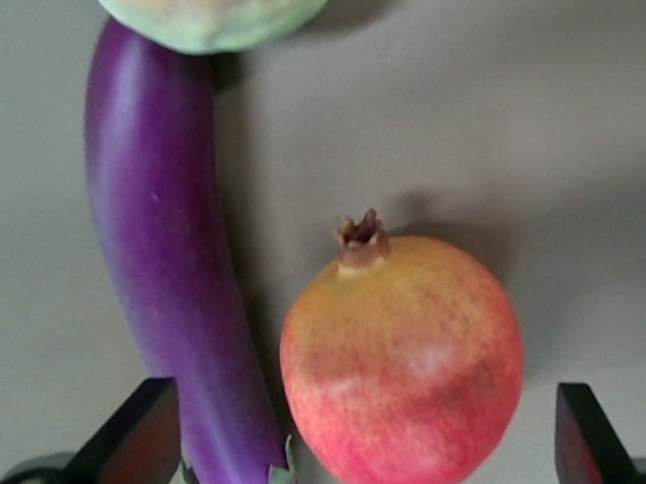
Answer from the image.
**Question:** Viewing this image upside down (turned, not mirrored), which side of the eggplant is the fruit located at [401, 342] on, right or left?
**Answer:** Left

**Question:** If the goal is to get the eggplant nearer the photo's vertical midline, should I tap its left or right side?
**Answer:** Left

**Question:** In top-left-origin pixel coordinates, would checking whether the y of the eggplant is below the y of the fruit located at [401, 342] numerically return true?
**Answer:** Yes

